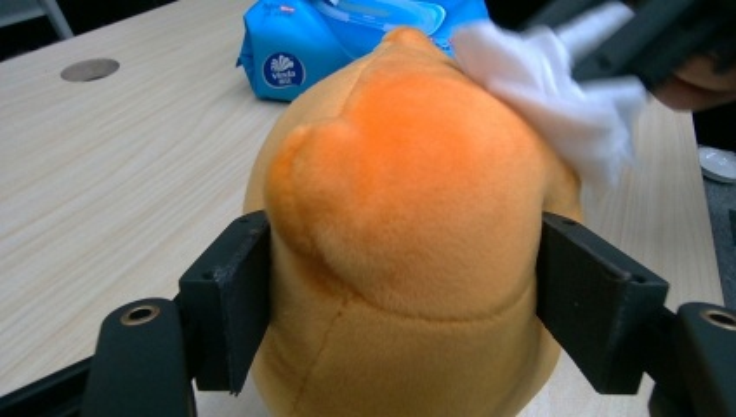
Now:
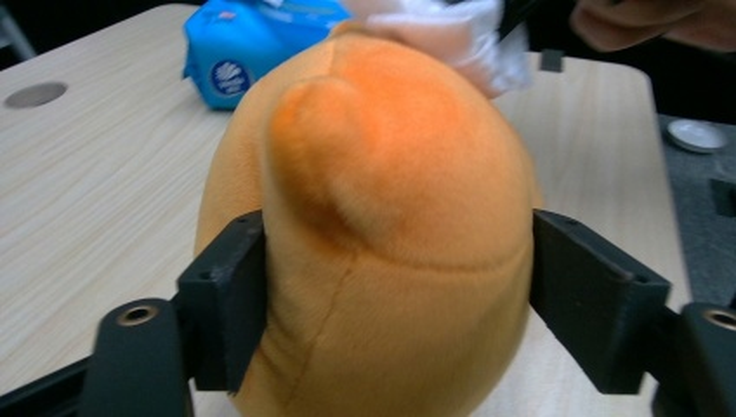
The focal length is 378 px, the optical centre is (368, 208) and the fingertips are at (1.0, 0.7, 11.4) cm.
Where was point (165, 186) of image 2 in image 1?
[217, 170]
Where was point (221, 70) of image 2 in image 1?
[275, 62]
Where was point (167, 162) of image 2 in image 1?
[218, 146]
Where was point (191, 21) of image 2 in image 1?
[251, 12]
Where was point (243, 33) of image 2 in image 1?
[301, 28]
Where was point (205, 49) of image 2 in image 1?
[262, 40]
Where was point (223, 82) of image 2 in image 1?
[276, 73]
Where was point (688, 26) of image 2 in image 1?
out of view
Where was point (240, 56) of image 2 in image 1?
[296, 50]
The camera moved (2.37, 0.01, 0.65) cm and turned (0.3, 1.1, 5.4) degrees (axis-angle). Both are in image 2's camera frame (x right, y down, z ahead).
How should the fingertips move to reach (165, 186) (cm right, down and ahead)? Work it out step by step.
Same point in image 1: (217, 170)
Lens distortion: small
Corrected for the turn = (217, 170) rotated by (-0.3, -1.1, -5.4) degrees = (206, 187)
Parallax in x = 206 - 165 = 41 px
Pixels from centre = 206 - 368 = -162 px
Depth = (focal length × move right - pixels from centre × move ahead) / parallax = (378 × 2.37 - (-162) × 0.65) / 41 = (895.86 - (-105.3)) / 41 = 1001.16 / 41 = 24.4 cm
Right of the camera = (x - centre x) × depth / focal length = (165 - 368) × 24.4 / 378 = -13.1 cm
Down from the camera = (y - centre y) × depth / focal length = (186 - 208) × 24.4 / 378 = -1.4 cm
From the fingertips = (right, down, depth) - fingertips = (-13.1, -1.4, 24.4) - (1.0, 0.7, 11.4) = (-14.1, -2.1, 13.0) cm
Between the fingers? no
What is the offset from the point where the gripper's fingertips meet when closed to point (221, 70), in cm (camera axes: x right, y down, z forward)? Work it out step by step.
Same point in image 1: (275, 62)
Lens distortion: small
Corrected for the turn = (275, 62) rotated by (-0.3, -1.1, -5.4) degrees = (254, 73)
Parallax in x = 254 - 221 = 33 px
Pixels from centre = 254 - 368 = -114 px
Depth = (focal length × move right - pixels from centre × move ahead) / parallax = (378 × 2.37 - (-114) × 0.65) / 33 = (895.86 - (-74.1)) / 33 = 969.96 / 33 = 29.4 cm
Right of the camera = (x - centre x) × depth / focal length = (221 - 368) × 29.4 / 378 = -11.4 cm
Down from the camera = (y - centre y) × depth / focal length = (70 - 208) × 29.4 / 378 = -10.7 cm
From the fingertips = (right, down, depth) - fingertips = (-11.4, -10.7, 29.4) - (1.0, 0.7, 11.4) = (-12.4, -11.4, 18.0) cm
Between the fingers? no
